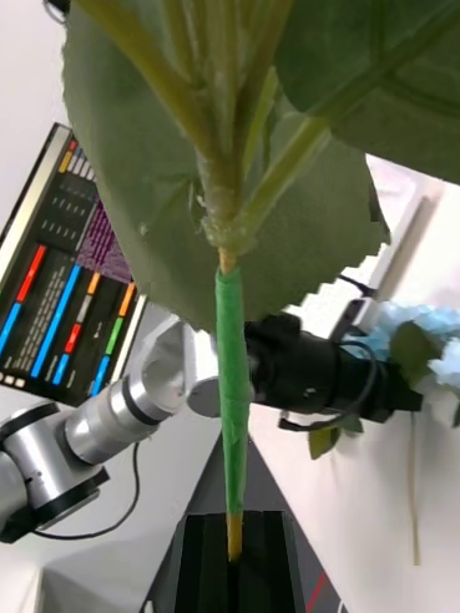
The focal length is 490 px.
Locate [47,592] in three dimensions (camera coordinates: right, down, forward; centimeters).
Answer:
(-104.2, 163.6, 284.3)

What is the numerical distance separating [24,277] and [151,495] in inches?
61.68

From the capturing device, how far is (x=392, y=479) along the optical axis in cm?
59.4

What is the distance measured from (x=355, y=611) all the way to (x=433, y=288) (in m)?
0.398

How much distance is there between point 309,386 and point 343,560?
27.3cm

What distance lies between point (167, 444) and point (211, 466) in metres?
0.296

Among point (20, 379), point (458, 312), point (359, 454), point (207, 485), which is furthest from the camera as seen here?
point (207, 485)

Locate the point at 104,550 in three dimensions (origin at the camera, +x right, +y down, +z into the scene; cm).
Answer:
(-72.9, 140.8, 287.5)

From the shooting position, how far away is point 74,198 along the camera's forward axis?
2.039 m

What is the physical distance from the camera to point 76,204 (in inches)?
80.28

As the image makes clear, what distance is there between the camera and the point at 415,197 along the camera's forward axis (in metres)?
0.671

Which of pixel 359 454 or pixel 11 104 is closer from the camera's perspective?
pixel 359 454

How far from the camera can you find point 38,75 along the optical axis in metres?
2.074

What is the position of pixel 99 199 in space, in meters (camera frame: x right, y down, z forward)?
(-0.562, -0.459, 2.078)

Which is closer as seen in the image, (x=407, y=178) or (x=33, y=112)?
(x=407, y=178)

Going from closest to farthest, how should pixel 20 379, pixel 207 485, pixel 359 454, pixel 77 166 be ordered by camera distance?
pixel 359 454
pixel 20 379
pixel 77 166
pixel 207 485

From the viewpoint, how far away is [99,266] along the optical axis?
203.9 centimetres

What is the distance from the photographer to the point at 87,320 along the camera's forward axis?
1.985 meters

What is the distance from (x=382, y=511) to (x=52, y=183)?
185.1cm

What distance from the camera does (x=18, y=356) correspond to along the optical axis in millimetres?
1867

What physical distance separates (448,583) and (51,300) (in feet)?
5.726

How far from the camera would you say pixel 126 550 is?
2.923 meters

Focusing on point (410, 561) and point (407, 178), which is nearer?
point (410, 561)
